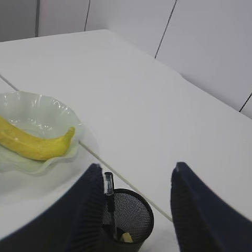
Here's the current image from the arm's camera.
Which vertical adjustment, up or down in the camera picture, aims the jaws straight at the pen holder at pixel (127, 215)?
Down, in the camera frame.
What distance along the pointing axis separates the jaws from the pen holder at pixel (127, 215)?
8.1 in or so.
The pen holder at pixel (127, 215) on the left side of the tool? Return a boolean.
true
